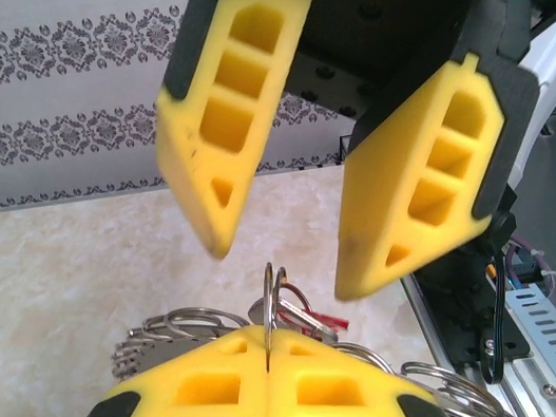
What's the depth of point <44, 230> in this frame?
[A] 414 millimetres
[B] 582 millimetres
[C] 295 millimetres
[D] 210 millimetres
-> B
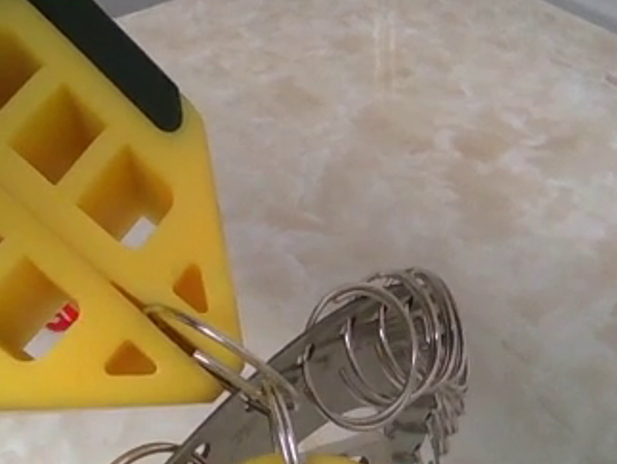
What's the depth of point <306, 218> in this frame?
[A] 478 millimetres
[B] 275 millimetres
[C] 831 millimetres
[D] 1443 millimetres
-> A
